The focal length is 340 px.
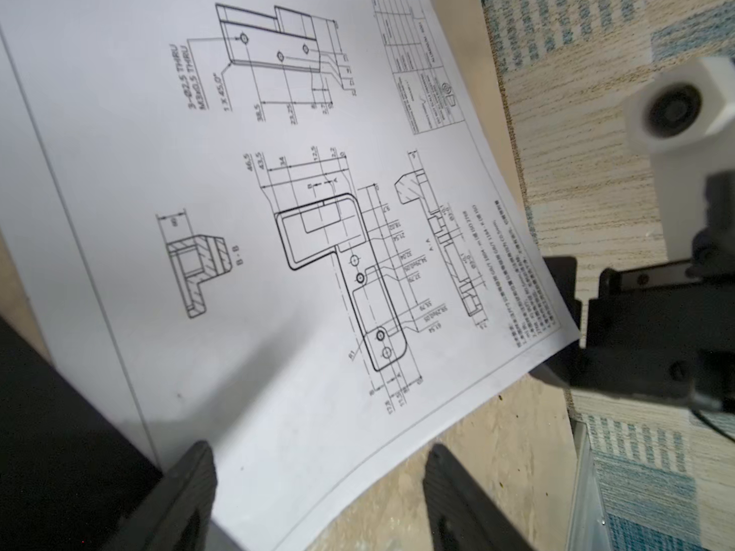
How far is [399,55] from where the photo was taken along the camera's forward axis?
7.45 inches

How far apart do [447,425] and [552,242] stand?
0.321m

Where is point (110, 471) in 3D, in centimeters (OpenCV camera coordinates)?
(-6.2, 4.4, 7.4)

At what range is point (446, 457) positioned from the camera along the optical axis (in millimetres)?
90

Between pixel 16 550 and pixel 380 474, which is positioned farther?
pixel 380 474

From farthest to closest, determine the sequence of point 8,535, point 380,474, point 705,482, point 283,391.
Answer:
point 705,482, point 380,474, point 283,391, point 8,535

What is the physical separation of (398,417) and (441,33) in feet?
0.739

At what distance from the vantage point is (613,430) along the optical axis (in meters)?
0.497

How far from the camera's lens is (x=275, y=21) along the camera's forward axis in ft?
0.427

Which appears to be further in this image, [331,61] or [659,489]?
[659,489]

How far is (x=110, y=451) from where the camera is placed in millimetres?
75

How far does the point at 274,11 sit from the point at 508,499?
0.318 meters

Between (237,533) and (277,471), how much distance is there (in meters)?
0.019

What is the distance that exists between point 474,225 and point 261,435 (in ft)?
0.507

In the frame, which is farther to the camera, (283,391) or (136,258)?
(283,391)

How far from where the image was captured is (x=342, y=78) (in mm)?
155

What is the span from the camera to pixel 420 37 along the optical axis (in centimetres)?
20.8

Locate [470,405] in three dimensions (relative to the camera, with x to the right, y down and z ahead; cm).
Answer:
(4.9, 5.9, 17.4)

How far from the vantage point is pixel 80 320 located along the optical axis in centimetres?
7.5

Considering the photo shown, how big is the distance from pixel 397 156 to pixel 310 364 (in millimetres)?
108

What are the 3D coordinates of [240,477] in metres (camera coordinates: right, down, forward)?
(-0.039, 0.058, 0.100)

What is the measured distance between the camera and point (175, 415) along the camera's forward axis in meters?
0.088

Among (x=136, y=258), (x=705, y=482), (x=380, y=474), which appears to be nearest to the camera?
(x=136, y=258)
